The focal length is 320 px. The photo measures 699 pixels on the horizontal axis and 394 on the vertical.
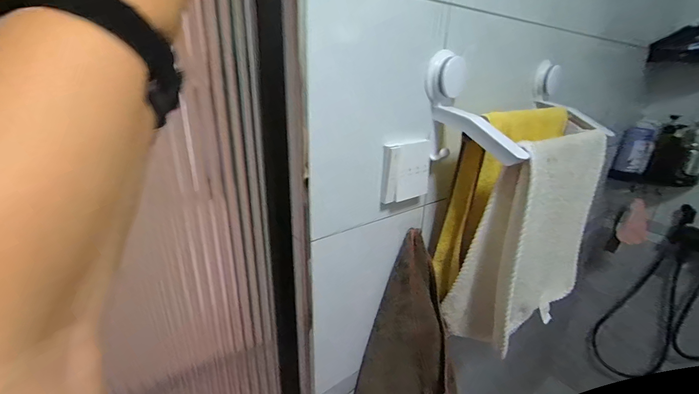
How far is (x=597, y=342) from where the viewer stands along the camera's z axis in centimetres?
114.0

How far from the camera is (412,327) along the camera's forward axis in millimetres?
531

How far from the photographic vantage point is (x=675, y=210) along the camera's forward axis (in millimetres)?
918

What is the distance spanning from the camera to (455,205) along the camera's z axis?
1.703 feet

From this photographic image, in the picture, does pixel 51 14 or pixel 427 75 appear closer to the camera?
pixel 51 14

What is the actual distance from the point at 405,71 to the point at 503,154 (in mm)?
177

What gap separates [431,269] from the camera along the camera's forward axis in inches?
21.53

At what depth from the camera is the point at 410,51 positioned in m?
0.43

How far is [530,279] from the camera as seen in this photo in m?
0.55

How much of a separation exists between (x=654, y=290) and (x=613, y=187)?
333 millimetres

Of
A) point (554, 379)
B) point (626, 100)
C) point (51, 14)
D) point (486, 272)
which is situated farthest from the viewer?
point (554, 379)

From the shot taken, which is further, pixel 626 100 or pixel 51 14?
pixel 626 100

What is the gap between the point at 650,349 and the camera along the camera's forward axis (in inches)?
40.69

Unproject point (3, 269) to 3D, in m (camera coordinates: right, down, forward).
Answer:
(-0.097, 0.020, 0.089)

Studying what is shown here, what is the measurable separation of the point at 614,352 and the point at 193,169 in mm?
1448

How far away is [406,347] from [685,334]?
40.20 inches

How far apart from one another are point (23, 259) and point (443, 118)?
0.46 metres

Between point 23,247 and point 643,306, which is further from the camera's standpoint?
point 643,306

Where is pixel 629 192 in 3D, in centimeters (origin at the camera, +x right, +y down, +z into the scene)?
(86.5, -1.3, 97.9)

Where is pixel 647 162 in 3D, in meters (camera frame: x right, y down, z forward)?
(0.879, -0.101, 0.936)

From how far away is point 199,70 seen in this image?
438 mm

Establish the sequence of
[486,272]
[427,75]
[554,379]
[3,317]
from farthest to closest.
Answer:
[554,379], [486,272], [427,75], [3,317]

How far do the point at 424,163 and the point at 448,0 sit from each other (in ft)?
0.73
